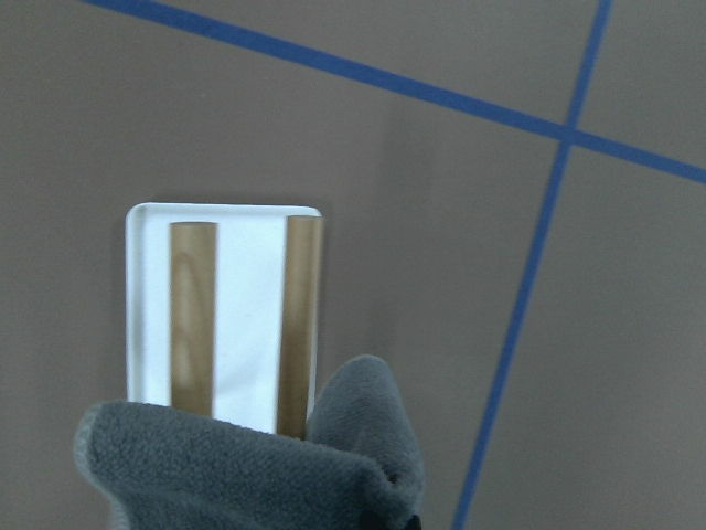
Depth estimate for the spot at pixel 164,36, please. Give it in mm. 282
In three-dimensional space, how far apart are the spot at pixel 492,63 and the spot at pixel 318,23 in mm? 118
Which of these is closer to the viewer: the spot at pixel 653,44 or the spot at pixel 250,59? spot at pixel 250,59
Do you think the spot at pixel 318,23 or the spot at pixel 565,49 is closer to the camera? spot at pixel 318,23
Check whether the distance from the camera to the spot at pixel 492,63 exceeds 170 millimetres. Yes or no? Yes
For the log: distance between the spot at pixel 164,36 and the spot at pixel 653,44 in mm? 336
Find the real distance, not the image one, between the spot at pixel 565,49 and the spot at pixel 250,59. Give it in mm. 213
